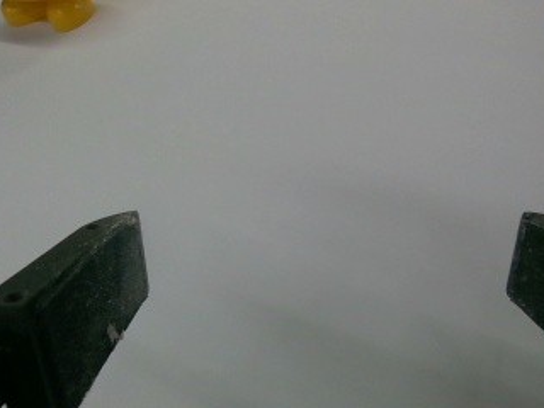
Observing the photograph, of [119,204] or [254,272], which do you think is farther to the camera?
[119,204]

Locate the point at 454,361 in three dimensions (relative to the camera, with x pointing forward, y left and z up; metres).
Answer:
(0.105, -0.054, -0.046)

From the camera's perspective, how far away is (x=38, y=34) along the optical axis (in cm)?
32.9

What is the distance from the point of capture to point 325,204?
15.1 centimetres

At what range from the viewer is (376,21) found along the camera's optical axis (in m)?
0.23

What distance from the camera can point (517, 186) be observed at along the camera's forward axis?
0.14 m

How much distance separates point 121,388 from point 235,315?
0.04 metres

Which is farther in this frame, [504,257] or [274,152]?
[274,152]

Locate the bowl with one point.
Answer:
(46, 11)

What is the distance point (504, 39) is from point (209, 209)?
0.19 metres

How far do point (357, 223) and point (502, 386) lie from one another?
69mm

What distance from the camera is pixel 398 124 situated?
17.1 centimetres

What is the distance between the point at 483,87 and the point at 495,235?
0.291 ft

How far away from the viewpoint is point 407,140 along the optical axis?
0.539 ft

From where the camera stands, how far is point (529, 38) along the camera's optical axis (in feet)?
0.63

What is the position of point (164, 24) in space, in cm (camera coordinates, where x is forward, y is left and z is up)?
(29.4, 8.4, 14.1)

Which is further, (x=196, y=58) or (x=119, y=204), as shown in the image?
(x=196, y=58)

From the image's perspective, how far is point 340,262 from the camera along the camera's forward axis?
0.13 m
